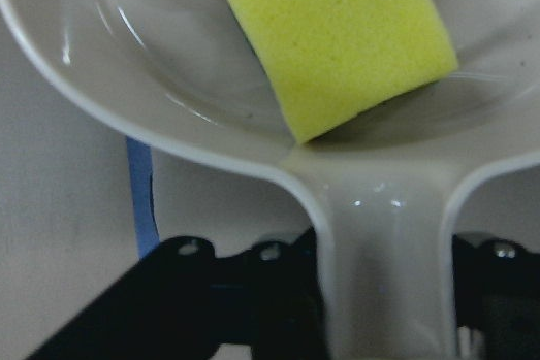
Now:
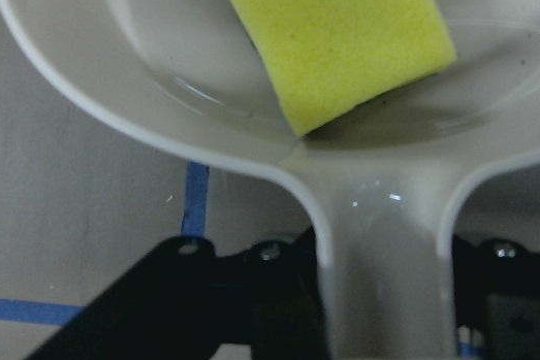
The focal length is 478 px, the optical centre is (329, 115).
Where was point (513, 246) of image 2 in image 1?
on the gripper
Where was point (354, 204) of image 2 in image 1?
moved
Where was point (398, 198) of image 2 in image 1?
moved
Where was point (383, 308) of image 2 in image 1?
moved
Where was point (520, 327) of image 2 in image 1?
on the gripper
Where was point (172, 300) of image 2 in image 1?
on the gripper
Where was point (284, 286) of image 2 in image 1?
on the gripper
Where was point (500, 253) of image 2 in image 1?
on the gripper
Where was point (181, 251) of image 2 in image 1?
on the gripper
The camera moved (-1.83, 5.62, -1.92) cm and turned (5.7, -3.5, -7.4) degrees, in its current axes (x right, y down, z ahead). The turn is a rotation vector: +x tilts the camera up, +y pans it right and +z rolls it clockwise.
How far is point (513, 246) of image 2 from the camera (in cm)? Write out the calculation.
Match in image 1: it moves with the camera, so can't triangulate
Depth ≈ 11.0 cm
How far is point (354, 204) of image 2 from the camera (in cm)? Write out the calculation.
Match in image 1: it moved, so can't triangulate
Depth ≈ 12.1 cm
